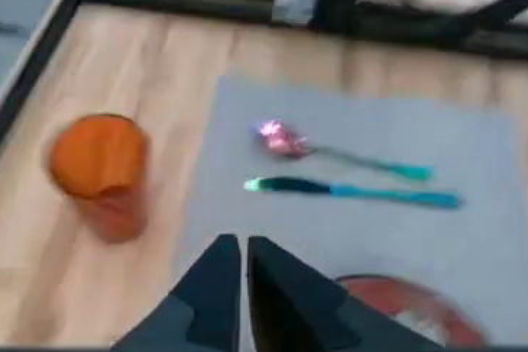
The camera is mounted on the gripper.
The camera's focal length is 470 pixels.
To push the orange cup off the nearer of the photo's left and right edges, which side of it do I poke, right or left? right
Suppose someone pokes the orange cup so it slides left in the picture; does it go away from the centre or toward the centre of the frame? away from the centre
